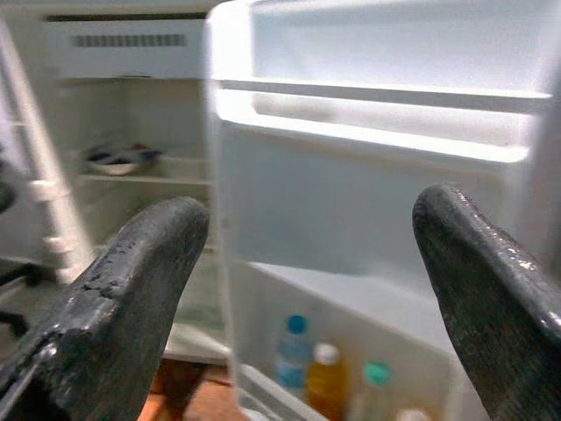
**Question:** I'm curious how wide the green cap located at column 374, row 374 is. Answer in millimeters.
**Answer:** 33 millimeters wide.

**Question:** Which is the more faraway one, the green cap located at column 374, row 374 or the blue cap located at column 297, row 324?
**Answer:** Probably the blue cap.

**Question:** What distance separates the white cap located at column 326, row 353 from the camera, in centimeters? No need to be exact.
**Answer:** It's 52 centimeters away.

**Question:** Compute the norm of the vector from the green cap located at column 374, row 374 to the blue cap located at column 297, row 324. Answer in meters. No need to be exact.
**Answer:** The distance is about 0.13 meters.

